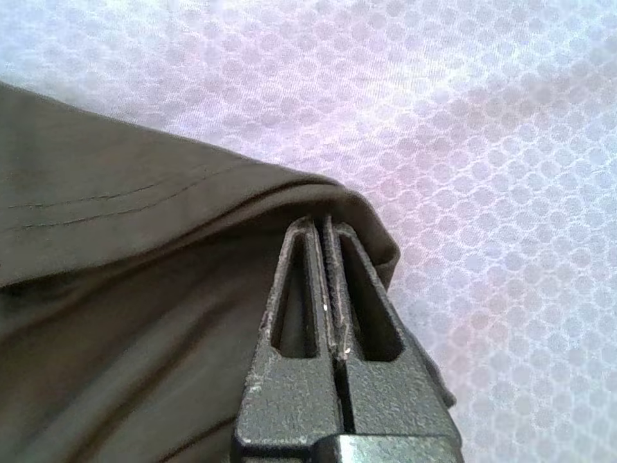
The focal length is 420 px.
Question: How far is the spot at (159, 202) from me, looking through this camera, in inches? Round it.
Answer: Around 5 in.

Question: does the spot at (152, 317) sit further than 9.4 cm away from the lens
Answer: Yes.

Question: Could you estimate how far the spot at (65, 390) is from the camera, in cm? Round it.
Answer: Around 12 cm.

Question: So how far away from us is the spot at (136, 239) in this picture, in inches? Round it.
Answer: Around 5 in.

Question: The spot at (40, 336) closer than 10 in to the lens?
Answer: Yes.

